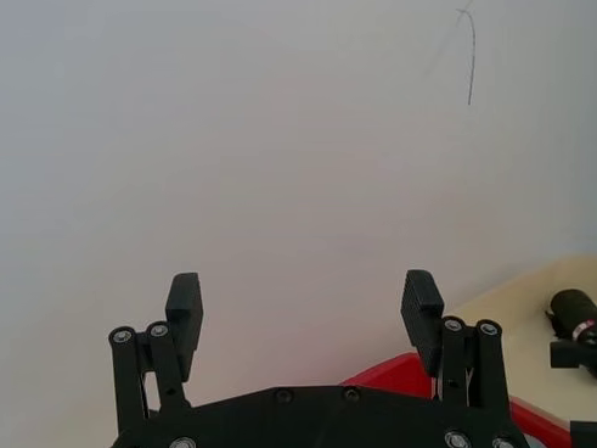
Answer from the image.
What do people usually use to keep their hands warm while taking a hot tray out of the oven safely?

Oven mitts

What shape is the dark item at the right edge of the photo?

Roughly cylindrical, with a rounded end

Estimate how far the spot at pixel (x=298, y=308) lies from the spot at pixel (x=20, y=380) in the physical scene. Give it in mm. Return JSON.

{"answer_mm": 259}

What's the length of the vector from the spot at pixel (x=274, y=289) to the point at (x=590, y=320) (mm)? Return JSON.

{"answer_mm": 421}

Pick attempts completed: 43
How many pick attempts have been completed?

43 pick attempts have been completed.

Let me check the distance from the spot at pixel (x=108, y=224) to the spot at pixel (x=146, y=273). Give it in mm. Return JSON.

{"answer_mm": 54}

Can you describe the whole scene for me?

A black two-fingered gripper is open in front of a plain, pale surface with a thin dark line near the top. At the lower right, part of a red object and a cream-coloured object are visible, along with a dark item at the edge.

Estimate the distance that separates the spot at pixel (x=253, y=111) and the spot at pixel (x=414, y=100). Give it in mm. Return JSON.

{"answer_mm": 193}

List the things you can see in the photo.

Black gripper, pale surface, red object, cream object, dark cylindrical item

